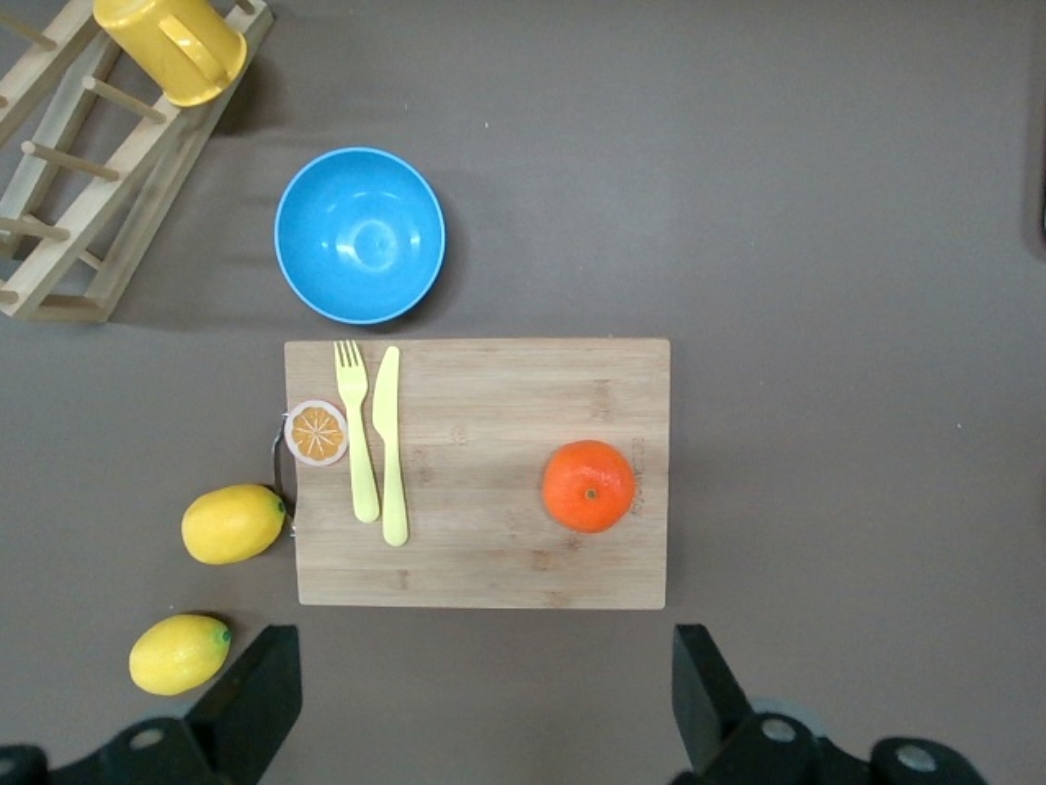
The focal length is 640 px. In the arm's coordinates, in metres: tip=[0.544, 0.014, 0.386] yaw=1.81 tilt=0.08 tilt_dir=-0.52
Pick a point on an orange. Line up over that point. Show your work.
Orange: at (587, 484)
Where the gripper would land: (541, 406)
Error right in the picture ~ 0.035 m
Error up in the picture ~ -0.053 m
Picture right, in the arm's axes = (cos(yaw), sin(yaw)) = (cos(1.81), sin(1.81)) = (-0.237, 0.972)
Picture up, in the arm's axes = (-sin(yaw), cos(yaw)) = (-0.972, -0.237)
Move = error right * picture right + error up * picture up = 0.035 * (-0.237, 0.972) + (-0.053) * (-0.972, -0.237) = (0.043, 0.047) m
New position = tip + move = (0.544, 0.014) + (0.043, 0.047) = (0.587, 0.061) m
Length of the move = sqrt(0.043**2 + 0.047**2) = 0.064 m
Already lined up (within 0.02 m)? 0.064 >= 0.02, so no
